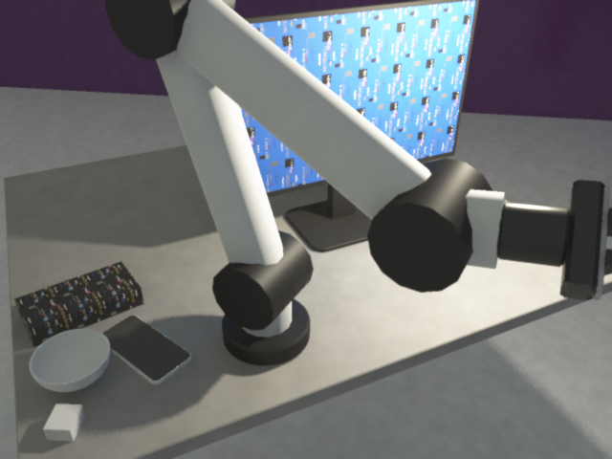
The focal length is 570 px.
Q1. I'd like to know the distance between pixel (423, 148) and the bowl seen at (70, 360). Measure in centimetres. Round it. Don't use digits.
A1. seventy-eight centimetres

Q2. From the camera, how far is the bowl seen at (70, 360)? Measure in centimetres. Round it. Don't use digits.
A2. eighty-six centimetres

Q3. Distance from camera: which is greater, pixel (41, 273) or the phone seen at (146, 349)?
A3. pixel (41, 273)

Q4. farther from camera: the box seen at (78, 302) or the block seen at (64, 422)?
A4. the box

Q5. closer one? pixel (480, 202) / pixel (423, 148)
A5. pixel (480, 202)

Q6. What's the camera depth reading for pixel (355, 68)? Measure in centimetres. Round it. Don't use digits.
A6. one hundred two centimetres

